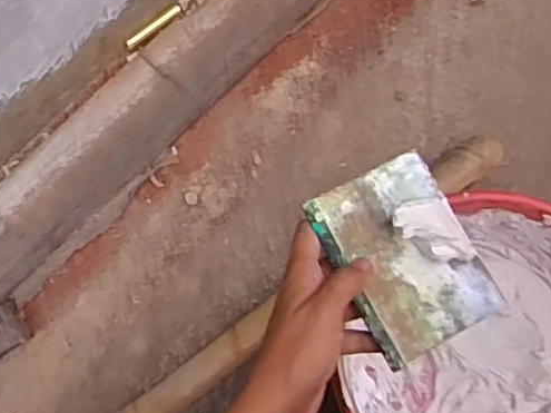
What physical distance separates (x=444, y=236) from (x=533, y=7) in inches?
14.78

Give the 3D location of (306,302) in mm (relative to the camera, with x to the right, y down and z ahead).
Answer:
(18, 56, 423)

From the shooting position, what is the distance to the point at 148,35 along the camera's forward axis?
0.631m

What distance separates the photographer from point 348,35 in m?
0.706

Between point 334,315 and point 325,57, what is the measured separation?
1.144 feet

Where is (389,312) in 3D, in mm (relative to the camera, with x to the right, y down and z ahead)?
(72, 67, 461)

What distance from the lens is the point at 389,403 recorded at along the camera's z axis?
655 mm

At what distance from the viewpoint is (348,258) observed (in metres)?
0.466

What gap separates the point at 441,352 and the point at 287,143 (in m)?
0.241

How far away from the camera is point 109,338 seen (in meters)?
0.652

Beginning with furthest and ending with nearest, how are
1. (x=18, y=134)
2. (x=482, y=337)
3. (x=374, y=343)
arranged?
(x=482, y=337) > (x=18, y=134) > (x=374, y=343)

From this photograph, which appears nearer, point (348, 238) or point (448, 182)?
point (348, 238)

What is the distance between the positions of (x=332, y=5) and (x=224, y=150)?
17.9cm

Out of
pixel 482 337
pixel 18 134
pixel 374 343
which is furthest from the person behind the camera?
pixel 482 337

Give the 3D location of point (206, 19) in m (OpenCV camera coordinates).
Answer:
(-0.061, -0.166, 0.630)

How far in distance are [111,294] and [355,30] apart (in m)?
0.346

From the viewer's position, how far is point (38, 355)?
647 mm

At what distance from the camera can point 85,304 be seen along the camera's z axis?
0.653 m

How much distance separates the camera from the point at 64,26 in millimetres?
521

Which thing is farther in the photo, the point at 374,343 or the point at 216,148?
the point at 216,148

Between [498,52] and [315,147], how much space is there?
209mm

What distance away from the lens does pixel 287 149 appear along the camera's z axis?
689 mm

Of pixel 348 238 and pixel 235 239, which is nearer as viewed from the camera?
pixel 348 238
